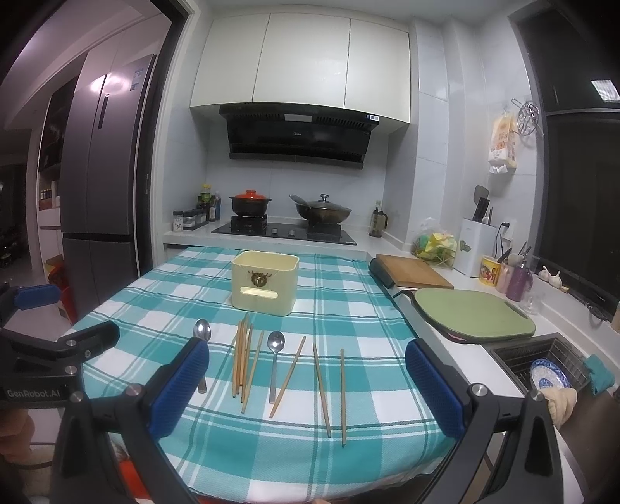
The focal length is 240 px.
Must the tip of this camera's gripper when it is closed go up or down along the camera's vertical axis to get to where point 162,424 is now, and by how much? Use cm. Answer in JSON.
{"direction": "down", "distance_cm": 2.1}

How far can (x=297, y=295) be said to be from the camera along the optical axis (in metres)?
0.707

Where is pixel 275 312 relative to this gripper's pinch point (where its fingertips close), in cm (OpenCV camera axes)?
(-7.7, 7.5, 45.8)

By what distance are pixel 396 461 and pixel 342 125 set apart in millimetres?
1465

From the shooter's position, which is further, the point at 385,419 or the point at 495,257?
the point at 495,257

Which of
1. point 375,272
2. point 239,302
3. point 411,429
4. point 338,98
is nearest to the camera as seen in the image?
point 411,429

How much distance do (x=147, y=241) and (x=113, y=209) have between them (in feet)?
1.050

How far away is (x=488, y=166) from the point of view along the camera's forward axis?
2.761 ft

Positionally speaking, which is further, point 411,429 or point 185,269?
point 185,269

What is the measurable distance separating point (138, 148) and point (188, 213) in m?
0.463

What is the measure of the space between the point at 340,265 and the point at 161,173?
96.4 cm

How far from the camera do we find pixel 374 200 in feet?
5.127

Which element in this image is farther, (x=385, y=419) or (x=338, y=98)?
(x=338, y=98)

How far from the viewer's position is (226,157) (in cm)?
146.2

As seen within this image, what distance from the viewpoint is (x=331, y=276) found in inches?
35.23

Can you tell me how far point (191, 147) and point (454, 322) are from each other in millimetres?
1522

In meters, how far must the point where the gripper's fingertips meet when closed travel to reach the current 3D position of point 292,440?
0.240

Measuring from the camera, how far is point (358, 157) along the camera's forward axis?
4.537 feet

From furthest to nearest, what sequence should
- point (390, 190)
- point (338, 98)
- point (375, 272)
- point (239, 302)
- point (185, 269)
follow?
1. point (390, 190)
2. point (338, 98)
3. point (375, 272)
4. point (185, 269)
5. point (239, 302)

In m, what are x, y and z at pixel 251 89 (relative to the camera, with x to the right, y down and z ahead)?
(-0.296, -0.968, 0.997)

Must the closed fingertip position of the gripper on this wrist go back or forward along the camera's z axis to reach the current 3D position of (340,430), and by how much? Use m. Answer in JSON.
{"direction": "forward", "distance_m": 0.155}

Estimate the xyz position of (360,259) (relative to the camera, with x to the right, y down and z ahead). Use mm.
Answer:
(255, -42, 1089)

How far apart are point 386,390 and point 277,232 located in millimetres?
998

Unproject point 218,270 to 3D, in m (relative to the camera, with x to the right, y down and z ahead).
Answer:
(-0.323, 0.007, 0.838)

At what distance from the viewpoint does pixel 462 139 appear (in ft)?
2.759

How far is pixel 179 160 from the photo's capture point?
42.51 inches

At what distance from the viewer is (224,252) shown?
1.026 m
